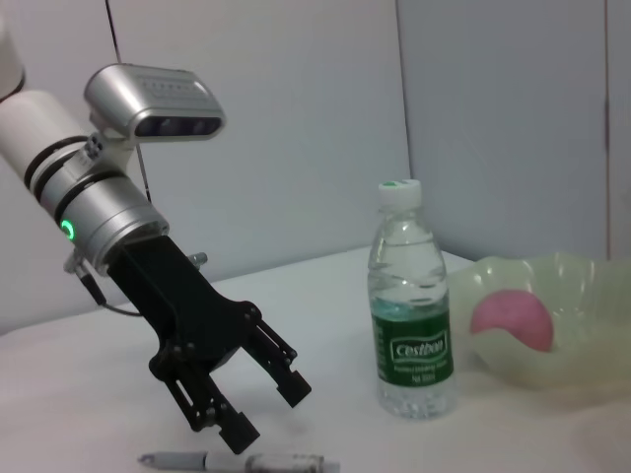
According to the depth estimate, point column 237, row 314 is 40.5 cm from the camera.
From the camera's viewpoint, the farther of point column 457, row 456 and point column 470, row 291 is point column 470, row 291.
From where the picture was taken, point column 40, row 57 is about 73.1 cm away.
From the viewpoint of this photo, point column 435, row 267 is 42.9 cm away.
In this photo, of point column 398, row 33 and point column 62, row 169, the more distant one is point column 398, row 33.
